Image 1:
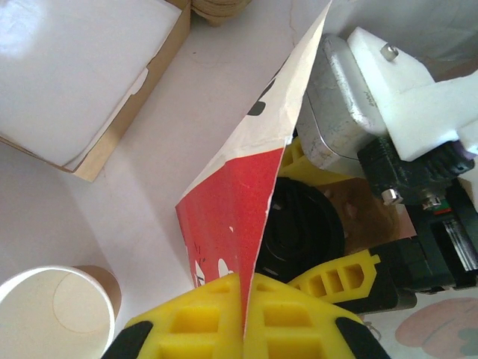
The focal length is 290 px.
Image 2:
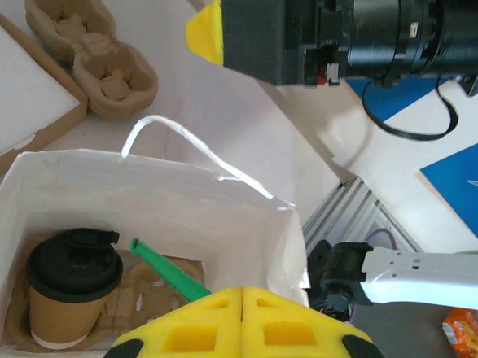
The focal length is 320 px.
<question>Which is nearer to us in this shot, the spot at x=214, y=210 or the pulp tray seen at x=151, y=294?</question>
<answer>The spot at x=214, y=210.</answer>
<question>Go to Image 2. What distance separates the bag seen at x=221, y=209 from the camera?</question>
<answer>30.0 centimetres.</answer>
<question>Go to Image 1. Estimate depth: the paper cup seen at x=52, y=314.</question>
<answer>27.6 centimetres.</answer>
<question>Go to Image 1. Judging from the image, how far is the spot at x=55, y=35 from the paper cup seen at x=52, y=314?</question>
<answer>27.1 centimetres.</answer>
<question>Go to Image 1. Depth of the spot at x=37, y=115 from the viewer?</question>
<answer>27.6 centimetres.</answer>
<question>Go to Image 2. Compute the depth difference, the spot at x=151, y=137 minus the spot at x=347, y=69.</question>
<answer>32.4 centimetres.</answer>
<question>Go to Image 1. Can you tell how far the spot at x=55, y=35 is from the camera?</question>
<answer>29.0 centimetres.</answer>
